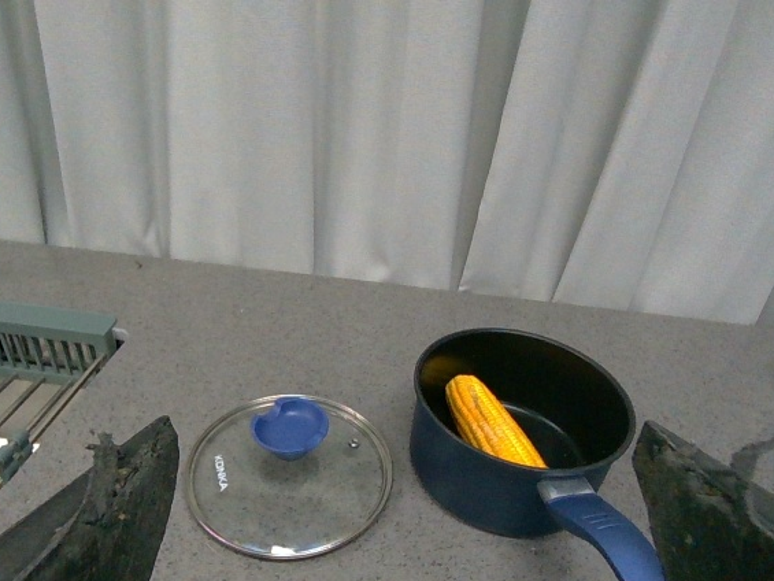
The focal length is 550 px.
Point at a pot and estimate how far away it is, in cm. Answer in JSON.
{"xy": [563, 398], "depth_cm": 49.1}
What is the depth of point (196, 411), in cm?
51.2
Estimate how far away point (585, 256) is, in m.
0.675
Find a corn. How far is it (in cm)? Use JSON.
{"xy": [484, 424], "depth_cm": 43.2}
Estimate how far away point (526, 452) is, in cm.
40.0
